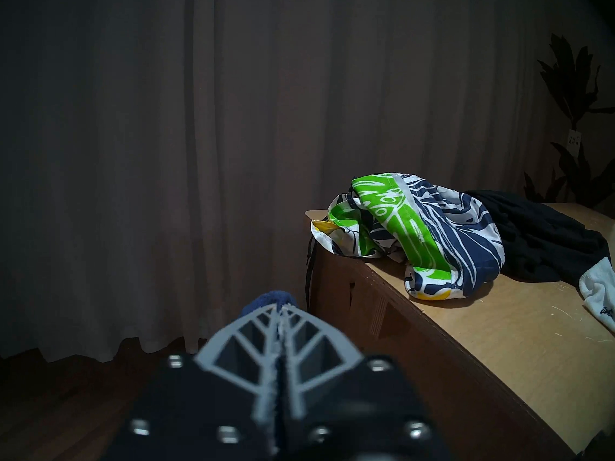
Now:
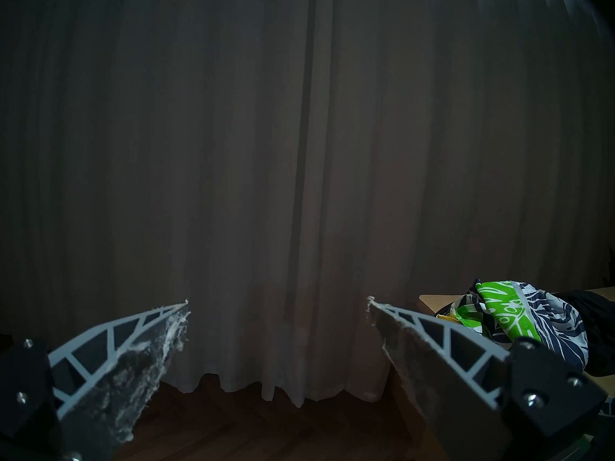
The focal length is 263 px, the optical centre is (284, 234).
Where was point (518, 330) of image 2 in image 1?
[398, 221]
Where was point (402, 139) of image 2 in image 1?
[299, 61]
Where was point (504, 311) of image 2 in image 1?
[380, 202]
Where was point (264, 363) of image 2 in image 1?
[181, 316]
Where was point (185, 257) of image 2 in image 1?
[69, 213]
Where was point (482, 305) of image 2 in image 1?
[356, 200]
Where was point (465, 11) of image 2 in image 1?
out of view
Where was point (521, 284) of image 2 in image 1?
[404, 175]
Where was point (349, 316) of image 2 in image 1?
[263, 255]
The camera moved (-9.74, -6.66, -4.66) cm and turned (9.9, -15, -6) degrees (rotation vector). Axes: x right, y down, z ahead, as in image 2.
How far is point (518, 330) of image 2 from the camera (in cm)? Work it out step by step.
Match in image 1: (398, 221)
Lens distortion: too large to triangulate
Estimated depth ≈ 25.2 cm
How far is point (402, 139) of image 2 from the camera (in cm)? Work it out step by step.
Match in image 1: (299, 61)
Lens distortion: too large to triangulate
Estimated depth ≈ 92.1 cm
